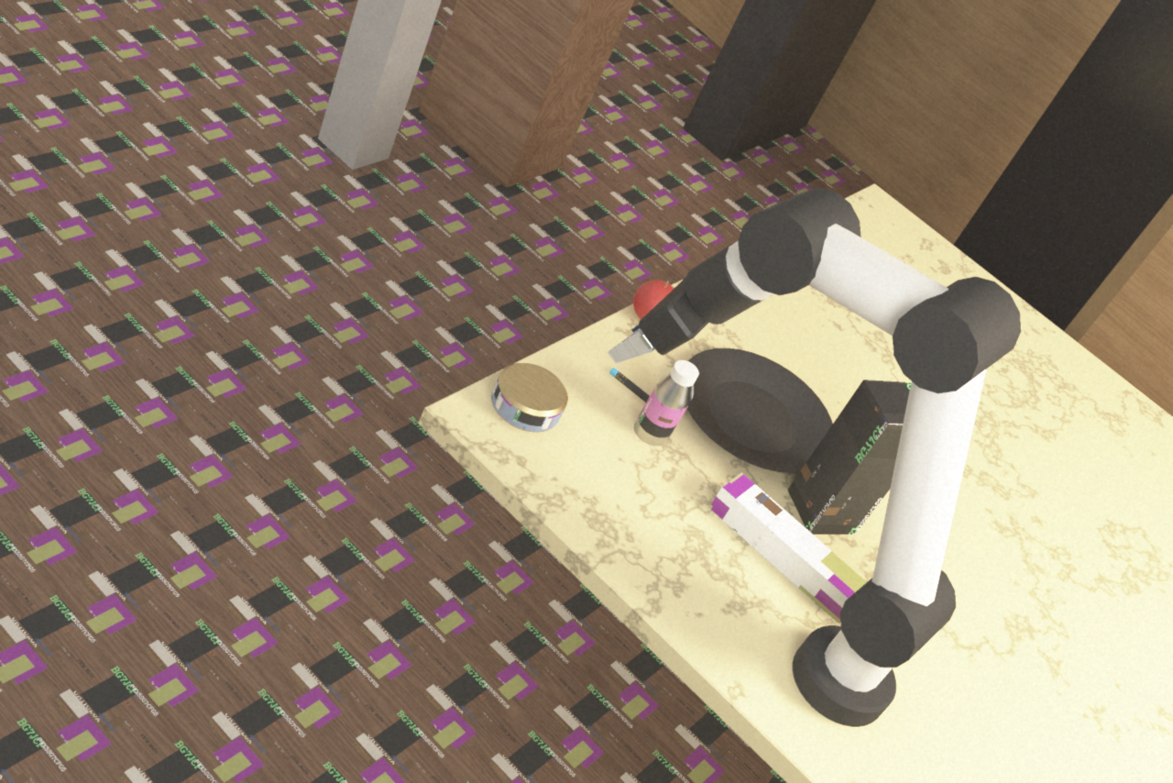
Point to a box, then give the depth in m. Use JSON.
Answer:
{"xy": [786, 545], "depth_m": 1.603}

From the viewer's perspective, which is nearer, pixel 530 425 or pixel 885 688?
pixel 885 688

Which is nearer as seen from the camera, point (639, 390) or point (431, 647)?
point (639, 390)

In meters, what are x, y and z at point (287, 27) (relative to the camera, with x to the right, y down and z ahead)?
(-0.753, -0.917, 3.590)

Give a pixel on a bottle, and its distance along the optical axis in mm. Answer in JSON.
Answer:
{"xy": [666, 404], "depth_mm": 1653}

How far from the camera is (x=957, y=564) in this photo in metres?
1.746

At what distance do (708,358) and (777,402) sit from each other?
10.6 centimetres

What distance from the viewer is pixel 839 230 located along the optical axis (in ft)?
4.414

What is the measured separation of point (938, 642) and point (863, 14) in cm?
268.4

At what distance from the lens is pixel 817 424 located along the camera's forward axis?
1820mm

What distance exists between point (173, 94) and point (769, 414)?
1.959 meters

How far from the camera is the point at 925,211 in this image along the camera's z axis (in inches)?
159.51

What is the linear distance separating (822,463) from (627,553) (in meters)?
0.272

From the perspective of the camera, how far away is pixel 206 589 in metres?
2.325

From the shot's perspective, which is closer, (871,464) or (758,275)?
(758,275)

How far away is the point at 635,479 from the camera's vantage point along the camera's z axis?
1645mm

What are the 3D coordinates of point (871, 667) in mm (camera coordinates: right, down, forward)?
(291, 282, 1459)

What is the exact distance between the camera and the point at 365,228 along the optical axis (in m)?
3.133

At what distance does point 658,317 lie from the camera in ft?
4.737
